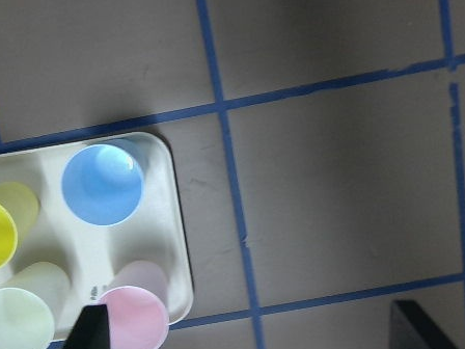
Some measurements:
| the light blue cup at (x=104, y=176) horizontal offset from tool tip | left: 12.4 cm |
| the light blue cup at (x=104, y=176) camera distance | 50.0 cm |
